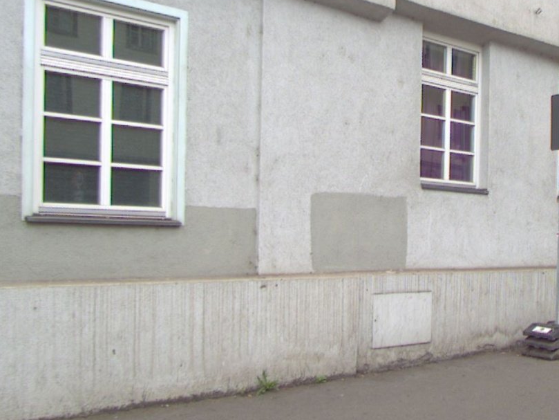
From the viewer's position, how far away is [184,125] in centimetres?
580

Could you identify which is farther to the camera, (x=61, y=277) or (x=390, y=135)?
(x=390, y=135)

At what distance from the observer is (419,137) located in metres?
7.69

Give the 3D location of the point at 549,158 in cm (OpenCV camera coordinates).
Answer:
(344, -64, 843)

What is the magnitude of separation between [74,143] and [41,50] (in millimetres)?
671

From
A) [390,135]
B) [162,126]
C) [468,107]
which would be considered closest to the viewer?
[162,126]

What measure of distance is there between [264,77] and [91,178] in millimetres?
1712

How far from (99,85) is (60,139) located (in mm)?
507

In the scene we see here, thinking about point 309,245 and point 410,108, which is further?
point 410,108

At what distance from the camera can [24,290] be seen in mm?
4959

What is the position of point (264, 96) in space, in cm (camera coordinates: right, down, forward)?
(-11, -96, 617)

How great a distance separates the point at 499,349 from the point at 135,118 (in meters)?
4.71

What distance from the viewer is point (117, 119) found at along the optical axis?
5601mm

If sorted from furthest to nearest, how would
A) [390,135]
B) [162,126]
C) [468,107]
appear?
[468,107] → [390,135] → [162,126]

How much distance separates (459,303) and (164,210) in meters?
3.42

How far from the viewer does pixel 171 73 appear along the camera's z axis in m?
5.84

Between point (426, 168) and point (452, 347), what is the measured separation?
1.99 meters

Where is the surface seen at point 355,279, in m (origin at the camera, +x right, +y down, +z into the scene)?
(0.73, 0.64, 6.48)

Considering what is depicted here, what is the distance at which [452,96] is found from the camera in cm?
768

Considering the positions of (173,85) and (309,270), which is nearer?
(173,85)

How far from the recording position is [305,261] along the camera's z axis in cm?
636

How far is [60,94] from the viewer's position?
5.40 meters

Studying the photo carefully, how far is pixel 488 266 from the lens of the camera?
302 inches
